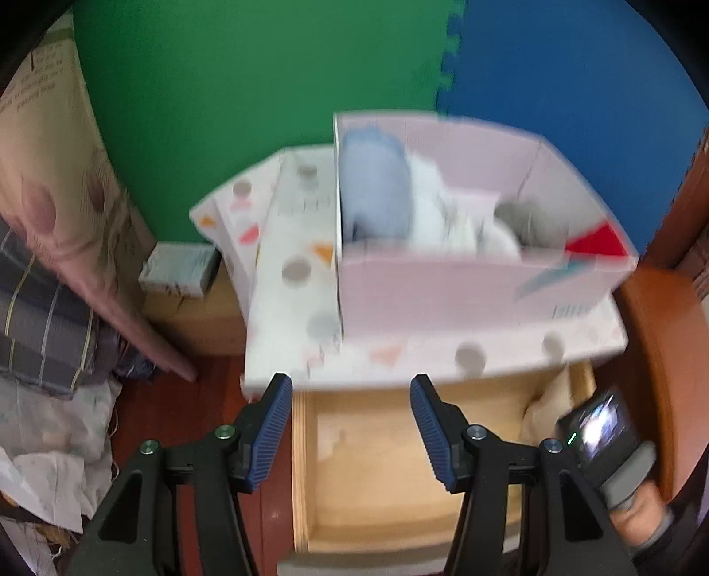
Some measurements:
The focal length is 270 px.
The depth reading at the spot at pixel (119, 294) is 32.5 centimeters.
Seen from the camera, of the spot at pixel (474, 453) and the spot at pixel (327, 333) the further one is the spot at pixel (327, 333).
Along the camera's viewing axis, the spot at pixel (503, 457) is 6.0 centimeters out.
